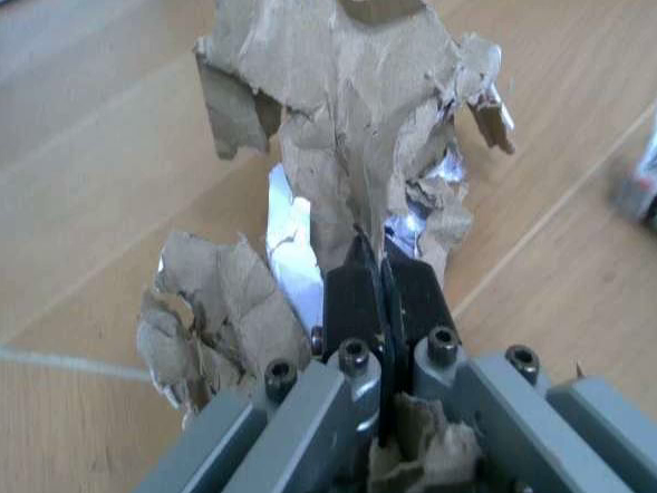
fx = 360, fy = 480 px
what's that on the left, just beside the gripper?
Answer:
it's a crumpled, torn piece of brown paper.
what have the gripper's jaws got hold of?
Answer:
torn, crumpled brown paper
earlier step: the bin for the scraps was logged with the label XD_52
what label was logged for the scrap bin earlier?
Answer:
the scrap bin was logged with the label XD_52.
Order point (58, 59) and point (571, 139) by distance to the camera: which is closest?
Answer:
Point (571, 139).
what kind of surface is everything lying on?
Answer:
a light wooden surface
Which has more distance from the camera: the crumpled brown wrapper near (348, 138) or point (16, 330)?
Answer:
Point (16, 330).
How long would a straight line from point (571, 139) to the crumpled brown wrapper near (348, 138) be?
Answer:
12.2 cm.
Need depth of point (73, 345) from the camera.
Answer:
18.2 cm.
